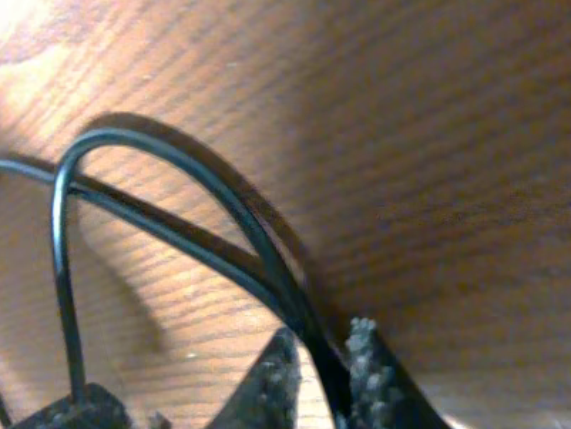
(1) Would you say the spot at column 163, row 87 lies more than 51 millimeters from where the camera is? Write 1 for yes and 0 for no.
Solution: 1
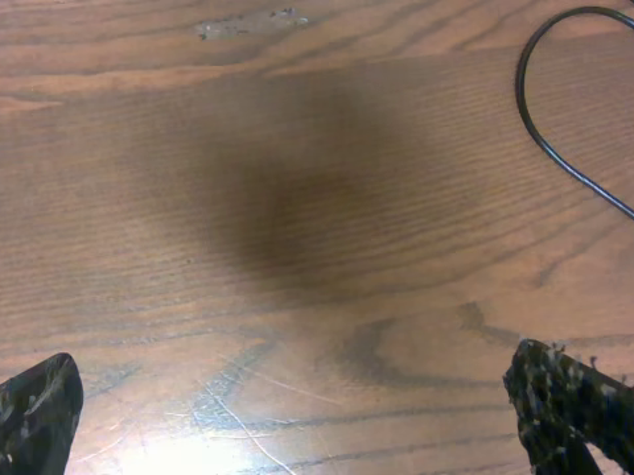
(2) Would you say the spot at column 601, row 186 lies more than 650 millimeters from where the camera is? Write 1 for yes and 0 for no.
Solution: 0
